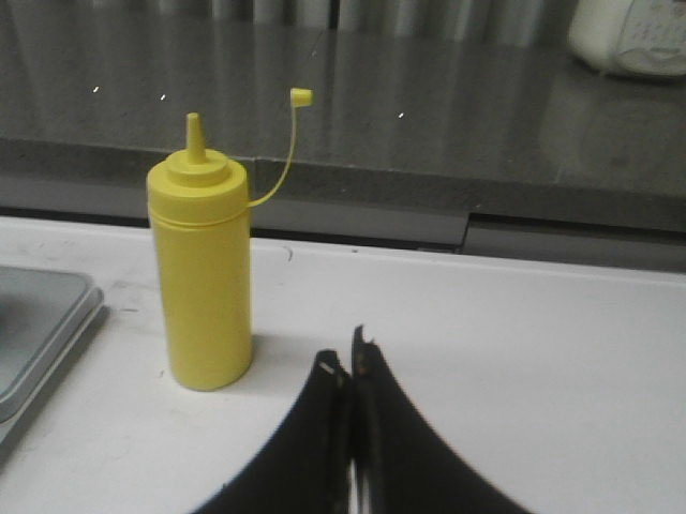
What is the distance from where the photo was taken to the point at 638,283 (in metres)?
0.553

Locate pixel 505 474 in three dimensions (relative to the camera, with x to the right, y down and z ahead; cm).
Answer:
(11.0, 15.3, 35.2)

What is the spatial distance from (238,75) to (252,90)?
66 mm

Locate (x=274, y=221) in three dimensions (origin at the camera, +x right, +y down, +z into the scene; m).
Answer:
(-0.071, -0.026, 0.580)

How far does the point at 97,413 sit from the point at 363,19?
2.977ft

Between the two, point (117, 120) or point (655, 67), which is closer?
point (117, 120)

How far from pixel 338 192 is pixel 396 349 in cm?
17.8

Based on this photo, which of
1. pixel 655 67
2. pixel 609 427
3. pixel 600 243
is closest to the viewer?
pixel 609 427

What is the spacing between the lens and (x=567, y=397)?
41.3 centimetres

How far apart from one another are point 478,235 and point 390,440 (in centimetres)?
51.6

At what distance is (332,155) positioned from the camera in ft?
1.785

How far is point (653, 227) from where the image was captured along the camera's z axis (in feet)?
1.759

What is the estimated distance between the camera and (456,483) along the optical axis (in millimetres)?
66

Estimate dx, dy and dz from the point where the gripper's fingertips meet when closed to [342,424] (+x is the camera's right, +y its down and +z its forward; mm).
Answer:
(-3, -4, -33)

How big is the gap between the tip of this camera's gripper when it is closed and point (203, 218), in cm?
22.3

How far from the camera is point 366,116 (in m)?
0.652

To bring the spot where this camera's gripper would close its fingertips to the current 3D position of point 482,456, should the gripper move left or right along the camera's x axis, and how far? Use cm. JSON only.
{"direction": "right", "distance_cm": 9.5}

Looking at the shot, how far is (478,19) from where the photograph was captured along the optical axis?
1.034 meters

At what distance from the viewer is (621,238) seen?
56.0 centimetres

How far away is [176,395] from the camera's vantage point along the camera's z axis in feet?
1.278

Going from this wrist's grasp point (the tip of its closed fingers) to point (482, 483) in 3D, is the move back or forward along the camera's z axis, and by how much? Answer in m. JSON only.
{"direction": "back", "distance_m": 0.050}

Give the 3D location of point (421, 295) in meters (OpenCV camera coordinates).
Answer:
(0.080, 0.049, 0.512)

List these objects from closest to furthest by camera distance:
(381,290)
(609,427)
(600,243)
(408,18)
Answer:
1. (609,427)
2. (381,290)
3. (600,243)
4. (408,18)

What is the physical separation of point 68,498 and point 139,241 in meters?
0.291

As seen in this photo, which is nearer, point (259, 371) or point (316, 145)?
point (259, 371)

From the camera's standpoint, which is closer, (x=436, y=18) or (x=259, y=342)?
(x=259, y=342)
